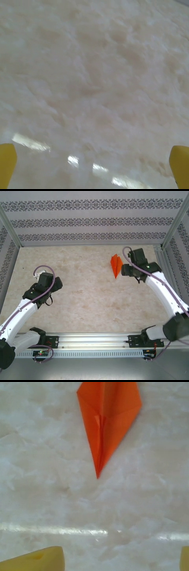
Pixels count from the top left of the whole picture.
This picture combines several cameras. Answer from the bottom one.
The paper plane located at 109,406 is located 10.5 inches from the end effector's fingertips.
